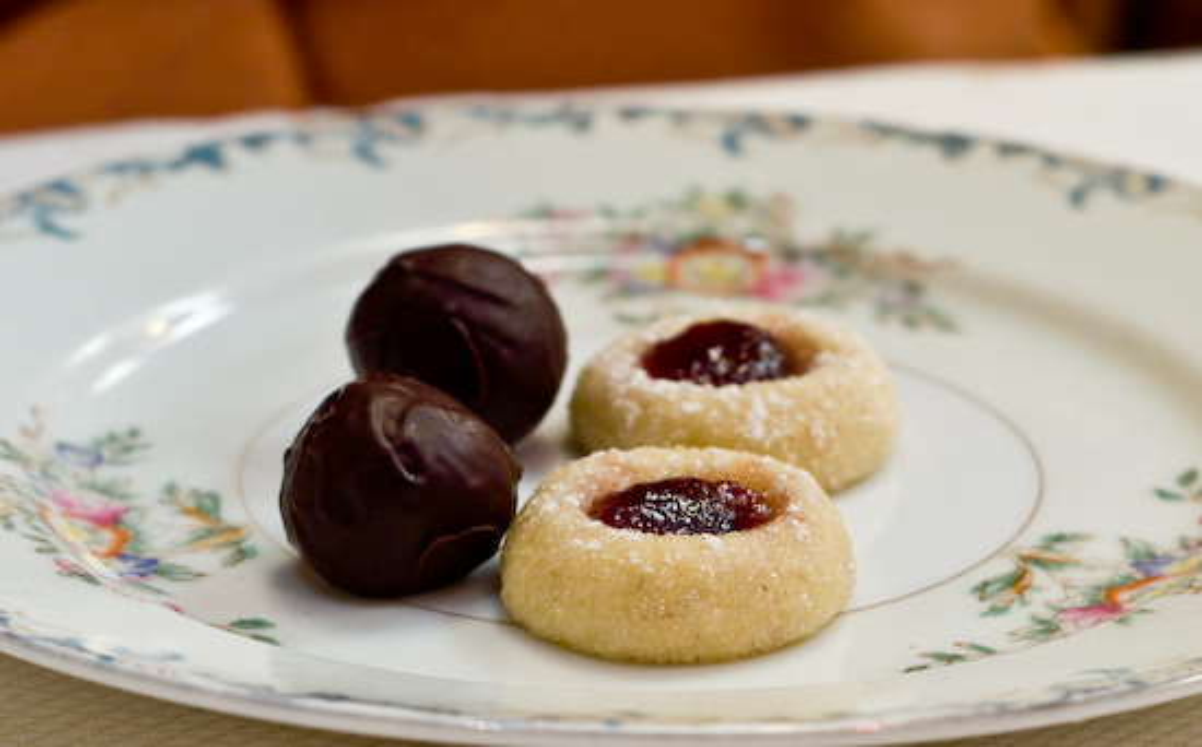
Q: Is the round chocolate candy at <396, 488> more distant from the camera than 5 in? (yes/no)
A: yes
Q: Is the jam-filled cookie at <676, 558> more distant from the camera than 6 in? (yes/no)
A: yes
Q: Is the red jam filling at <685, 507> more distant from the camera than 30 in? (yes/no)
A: no
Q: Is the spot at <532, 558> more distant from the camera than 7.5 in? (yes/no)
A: yes
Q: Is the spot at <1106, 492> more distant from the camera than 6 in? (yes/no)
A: yes
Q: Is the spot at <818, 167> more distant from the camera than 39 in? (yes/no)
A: no
